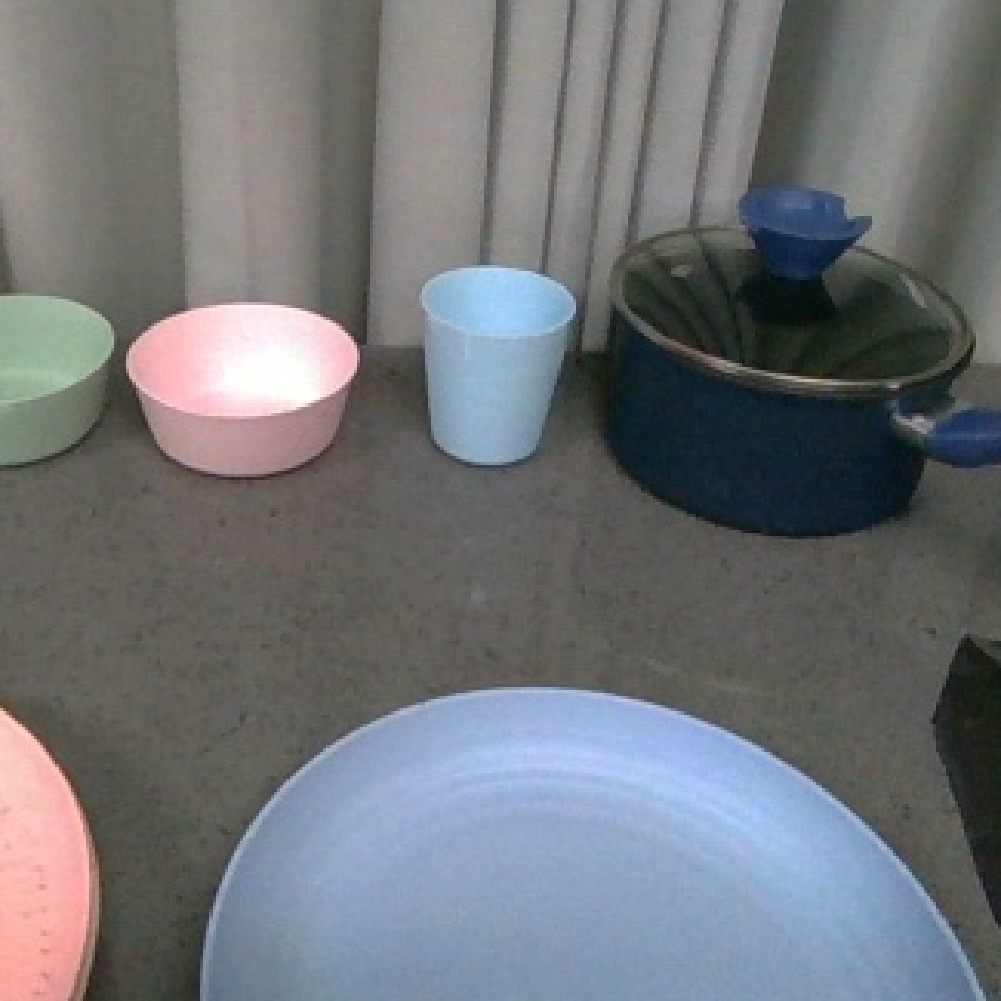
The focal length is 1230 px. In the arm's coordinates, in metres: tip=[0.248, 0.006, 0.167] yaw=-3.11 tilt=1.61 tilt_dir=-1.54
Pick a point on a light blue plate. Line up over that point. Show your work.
Light blue plate: pixel (522, 903)
Going straight down, the gripper lands: below the picture
Gap right in the picture ≈ 0.050 m
Gap up in the picture ≈ 0.197 m
Picture right, in the arm's axes = (cos(yaw), sin(yaw)) = (cos(-3.11), sin(-3.11)) = (-1.000, -0.032)
Picture up, in the arm's axes = (-sin(yaw), cos(yaw)) = (0.032, -1.000)
Move = gap right · picture right + gap up · picture up = 0.050 · (-1.000, -0.032) + 0.197 · (0.032, -1.000) = (-0.044, -0.199) m
New position = tip + move = (0.248, 0.006) + (-0.044, -0.199) = (0.204, -0.193) m
Distance to move = √((-0.044)² + (-0.199)²) = 0.204 m
Lined up already (within 0.02 m)? 0.204 ≥ 0.02, so no
